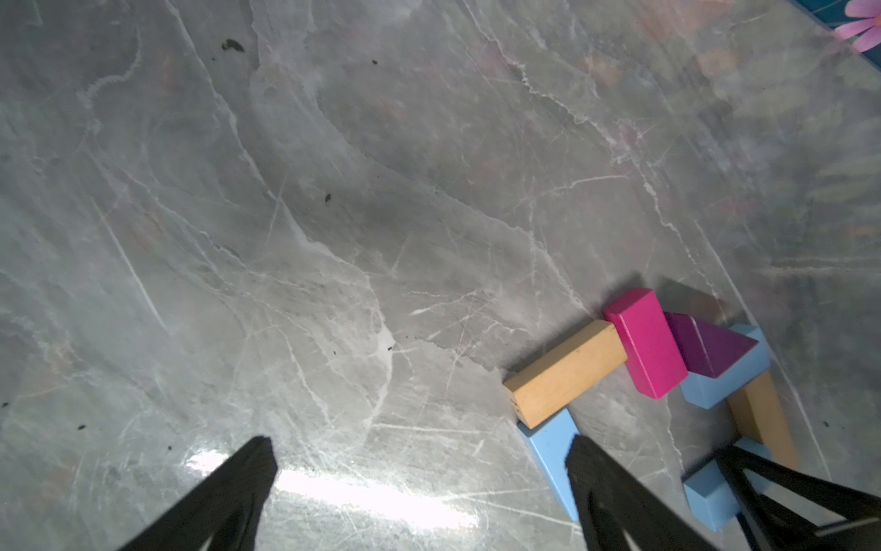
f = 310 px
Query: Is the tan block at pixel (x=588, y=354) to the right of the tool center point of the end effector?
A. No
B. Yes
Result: B
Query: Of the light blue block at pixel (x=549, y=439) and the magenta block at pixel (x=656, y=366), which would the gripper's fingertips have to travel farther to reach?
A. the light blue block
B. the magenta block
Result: B
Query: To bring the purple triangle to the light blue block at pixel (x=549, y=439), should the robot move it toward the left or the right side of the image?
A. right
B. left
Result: B
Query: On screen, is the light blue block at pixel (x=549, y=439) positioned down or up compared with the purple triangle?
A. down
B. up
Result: A
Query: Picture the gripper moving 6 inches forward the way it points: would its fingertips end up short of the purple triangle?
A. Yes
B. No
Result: B
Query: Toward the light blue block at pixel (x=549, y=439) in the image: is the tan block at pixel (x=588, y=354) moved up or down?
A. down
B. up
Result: A
